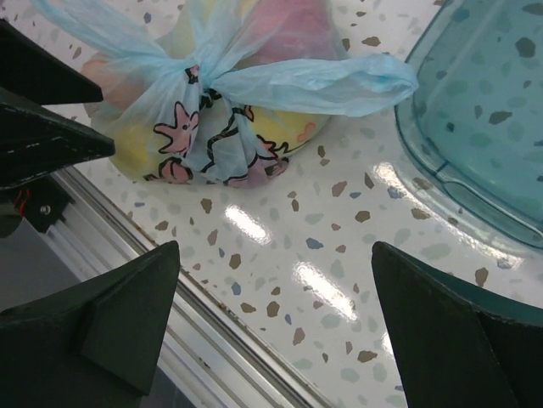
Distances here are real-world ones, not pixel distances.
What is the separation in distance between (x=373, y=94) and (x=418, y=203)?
5.62 inches

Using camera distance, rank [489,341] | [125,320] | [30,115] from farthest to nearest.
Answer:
1. [30,115]
2. [125,320]
3. [489,341]

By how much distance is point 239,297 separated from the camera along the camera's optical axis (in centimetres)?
39.1

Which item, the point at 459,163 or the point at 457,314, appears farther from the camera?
the point at 459,163

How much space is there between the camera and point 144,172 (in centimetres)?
32.8

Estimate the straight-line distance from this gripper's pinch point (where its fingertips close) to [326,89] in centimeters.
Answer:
15.1

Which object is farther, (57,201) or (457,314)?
(57,201)

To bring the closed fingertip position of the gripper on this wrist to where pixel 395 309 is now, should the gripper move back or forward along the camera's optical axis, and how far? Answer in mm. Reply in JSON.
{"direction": "back", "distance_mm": 29}

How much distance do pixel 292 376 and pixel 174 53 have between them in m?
0.370

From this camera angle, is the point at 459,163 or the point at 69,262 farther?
the point at 69,262

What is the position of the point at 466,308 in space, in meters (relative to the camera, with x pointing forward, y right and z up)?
(0.076, 0.043, -0.023)

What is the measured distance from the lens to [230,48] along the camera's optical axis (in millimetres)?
286

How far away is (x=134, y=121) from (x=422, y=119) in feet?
0.930

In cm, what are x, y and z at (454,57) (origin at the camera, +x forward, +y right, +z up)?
(33.7, 18.0, 15.5)

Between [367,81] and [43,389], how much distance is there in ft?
0.810

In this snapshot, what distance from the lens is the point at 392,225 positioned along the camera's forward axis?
0.347 metres

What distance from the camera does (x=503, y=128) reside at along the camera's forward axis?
0.321 m

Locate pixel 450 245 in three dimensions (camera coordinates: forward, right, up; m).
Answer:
(0.330, 0.171, -0.036)

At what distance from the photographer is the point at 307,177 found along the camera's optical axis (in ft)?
1.232

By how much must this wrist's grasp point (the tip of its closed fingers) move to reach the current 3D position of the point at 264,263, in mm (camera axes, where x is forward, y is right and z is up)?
(235, -15, -44)

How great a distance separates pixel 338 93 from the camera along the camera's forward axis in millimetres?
249

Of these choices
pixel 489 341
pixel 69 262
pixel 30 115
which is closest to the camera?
pixel 489 341

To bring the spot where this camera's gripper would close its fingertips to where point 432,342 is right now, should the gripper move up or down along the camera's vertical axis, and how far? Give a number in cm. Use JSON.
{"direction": "down", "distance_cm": 1.9}

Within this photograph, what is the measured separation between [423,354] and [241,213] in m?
0.314

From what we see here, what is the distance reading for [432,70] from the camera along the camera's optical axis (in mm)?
342

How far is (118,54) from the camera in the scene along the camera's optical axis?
303 mm

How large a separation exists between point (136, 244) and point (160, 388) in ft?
0.601
